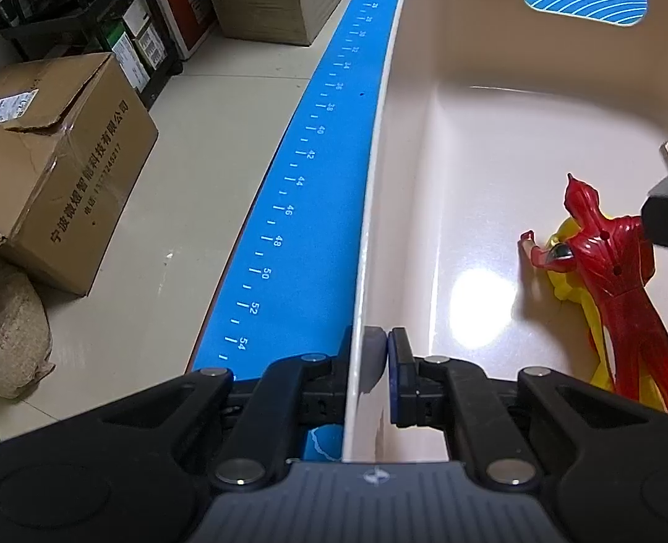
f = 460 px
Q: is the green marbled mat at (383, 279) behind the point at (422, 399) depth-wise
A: not in view
Q: Point to the blue mat.
A: (309, 145)
